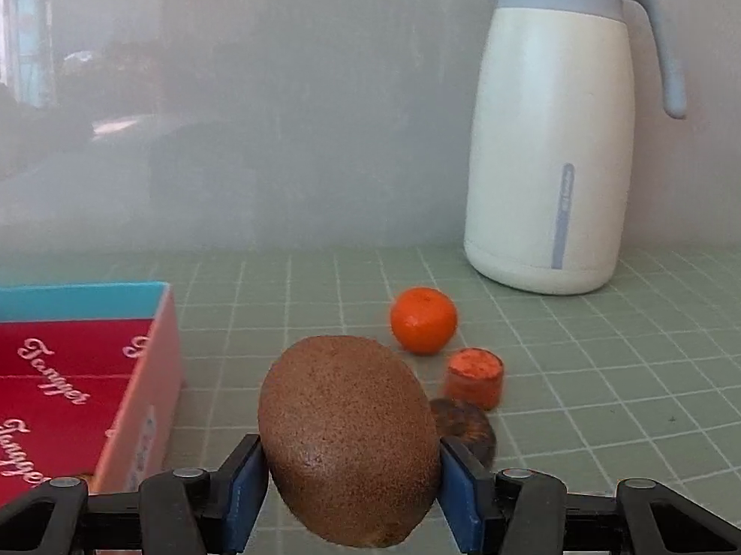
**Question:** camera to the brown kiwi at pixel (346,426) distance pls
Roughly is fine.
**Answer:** ~12 cm

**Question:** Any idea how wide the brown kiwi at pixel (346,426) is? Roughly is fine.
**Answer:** ~4 cm

